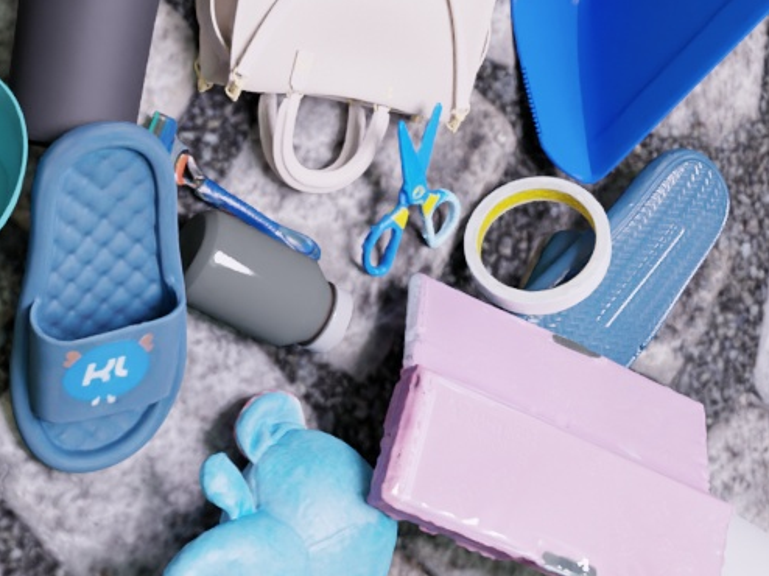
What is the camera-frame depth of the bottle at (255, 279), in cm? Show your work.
Edges: (179, 242), (348, 326)
Actual size parallel to the image plane ≈ 11.3 cm
Size in the image = √((348 - 179)² + (326 - 242)²) = 189 px
Focal length ≈ 1430 px
Distance = focal length · actual size / size in the image = 1430 · 11.3 / 189 = 85.5 cm
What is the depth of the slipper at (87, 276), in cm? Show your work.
Edges: (111, 121), (94, 471)
Actual size parallel to the image plane ≈ 19.3 cm
Size in the image = √((111 - 94)² + (471 - 121)²) = 350 px
Distance = focal length · actual size / size in the image = 1430 · 19.3 / 350 = 78.9 cm
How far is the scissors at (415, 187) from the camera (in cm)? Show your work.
Edges: (436, 105), (384, 275)
Actual size parallel to the image plane ≈ 11.2 cm
Size in the image = √((436 - 384)² + (275 - 105)²) = 178 px
Distance = focal length · actual size / size in the image = 1430 · 11.2 / 178 = 90.0 cm
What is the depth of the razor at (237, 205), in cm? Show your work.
Edges: (149, 116), (318, 261)
Actual size parallel to the image plane ≈ 13.6 cm
Size in the image = √((318 - 149)² + (261 - 116)²) = 223 px
Distance = focal length · actual size / size in the image = 1430 · 13.6 / 223 = 87.2 cm
